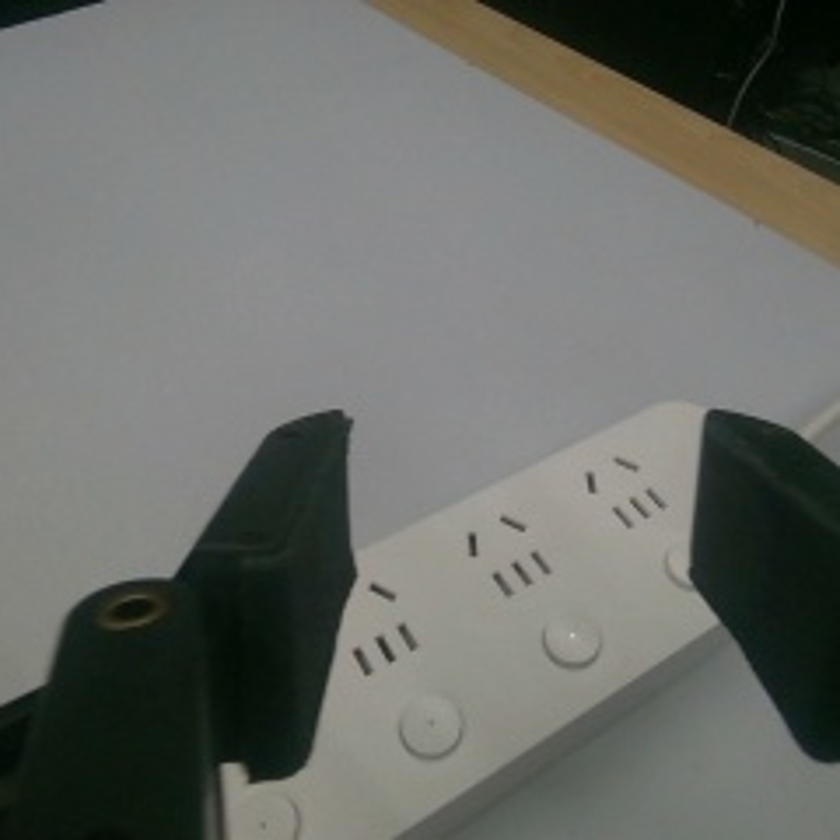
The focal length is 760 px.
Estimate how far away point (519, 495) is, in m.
0.218
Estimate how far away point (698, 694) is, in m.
0.217
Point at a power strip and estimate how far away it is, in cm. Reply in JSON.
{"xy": [526, 617], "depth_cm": 19.5}
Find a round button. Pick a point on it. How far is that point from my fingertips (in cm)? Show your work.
Where the fingertips would meet: at (500, 464), depth ≈ 11.2 cm
Round button: at (432, 726), depth ≈ 17.5 cm
Forward = object depth - fingertip depth = 17.5 - 11.2 = 6.3 cm
Right of the fingertips ≈ -1.1 cm
Down from the fingertips ≈ 6.4 cm
Total distance = √(forward² + right² + down²) = √(6.3² + (-1.1)² + 6.4²) = 9.0 cm
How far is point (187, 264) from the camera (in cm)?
32.1
